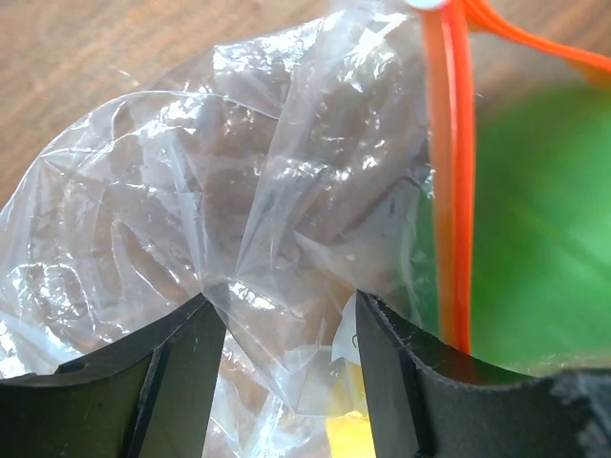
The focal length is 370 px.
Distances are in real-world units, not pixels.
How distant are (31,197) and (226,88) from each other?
8.4 centimetres

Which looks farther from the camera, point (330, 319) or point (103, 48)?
point (330, 319)

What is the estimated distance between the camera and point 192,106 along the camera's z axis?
0.13 meters

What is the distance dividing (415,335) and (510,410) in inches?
1.99

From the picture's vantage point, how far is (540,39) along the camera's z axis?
14.3cm

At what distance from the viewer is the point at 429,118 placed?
0.457 ft

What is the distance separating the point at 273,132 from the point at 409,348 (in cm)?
9.1

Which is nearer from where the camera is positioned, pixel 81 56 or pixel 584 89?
pixel 81 56

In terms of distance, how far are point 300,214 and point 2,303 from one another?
12.1cm

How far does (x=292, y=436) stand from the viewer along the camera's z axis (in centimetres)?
16.5

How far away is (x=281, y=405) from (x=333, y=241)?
0.08m

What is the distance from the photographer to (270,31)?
12.9 cm

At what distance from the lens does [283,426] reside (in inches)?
6.49

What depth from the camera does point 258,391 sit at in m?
0.16

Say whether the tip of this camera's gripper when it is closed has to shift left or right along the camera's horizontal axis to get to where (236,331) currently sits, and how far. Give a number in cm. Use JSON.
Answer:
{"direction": "left", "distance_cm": 2.3}

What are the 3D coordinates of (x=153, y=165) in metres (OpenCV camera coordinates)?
(-0.059, -0.025, 0.138)

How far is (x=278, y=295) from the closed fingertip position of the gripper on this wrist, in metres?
0.005

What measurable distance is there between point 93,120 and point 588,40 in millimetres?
193

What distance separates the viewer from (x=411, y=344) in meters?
0.09

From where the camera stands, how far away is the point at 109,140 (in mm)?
134

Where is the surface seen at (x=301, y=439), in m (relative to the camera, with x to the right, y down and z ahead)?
(-0.005, 0.093, 0.166)

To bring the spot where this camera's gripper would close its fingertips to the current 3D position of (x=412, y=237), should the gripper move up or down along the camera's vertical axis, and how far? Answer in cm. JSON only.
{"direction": "up", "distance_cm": 2.2}

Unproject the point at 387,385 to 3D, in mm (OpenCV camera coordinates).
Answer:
(19, 38, 91)

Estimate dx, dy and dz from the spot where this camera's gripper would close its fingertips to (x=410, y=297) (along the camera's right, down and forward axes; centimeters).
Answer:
(4.8, 0.2, 0.0)
